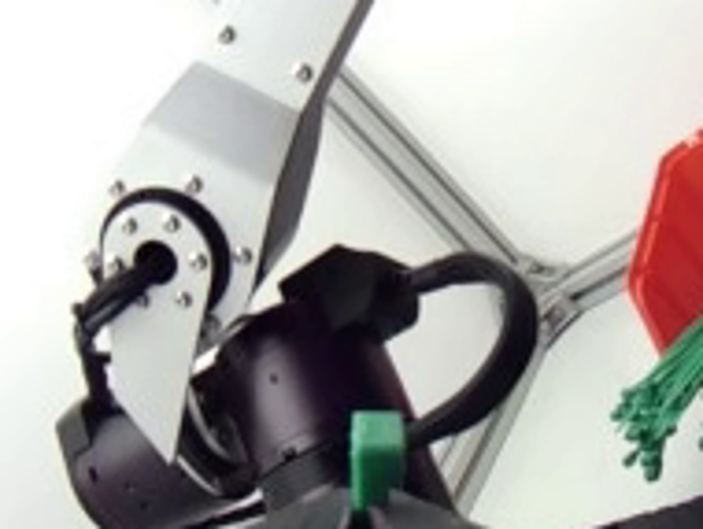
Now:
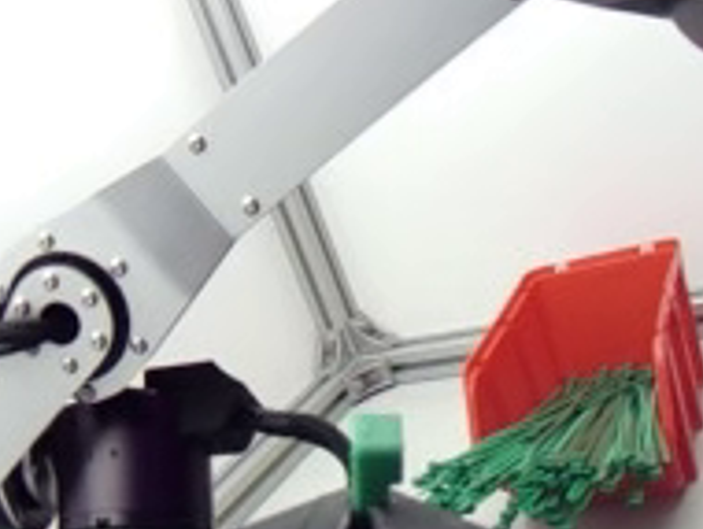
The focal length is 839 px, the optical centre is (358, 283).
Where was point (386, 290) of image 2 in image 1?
[535, 219]
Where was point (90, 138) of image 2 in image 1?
hidden
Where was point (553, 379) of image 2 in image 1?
out of view
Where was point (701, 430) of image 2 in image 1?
out of view
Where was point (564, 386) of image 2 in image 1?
out of view
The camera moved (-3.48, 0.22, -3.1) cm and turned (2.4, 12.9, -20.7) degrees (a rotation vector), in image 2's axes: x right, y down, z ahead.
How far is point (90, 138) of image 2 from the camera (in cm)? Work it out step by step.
In image 1: hidden, so can't triangulate
Depth ≈ 74.3 cm
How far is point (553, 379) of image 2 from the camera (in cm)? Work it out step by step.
In image 1: out of view, so can't triangulate
Depth ≈ 71.7 cm
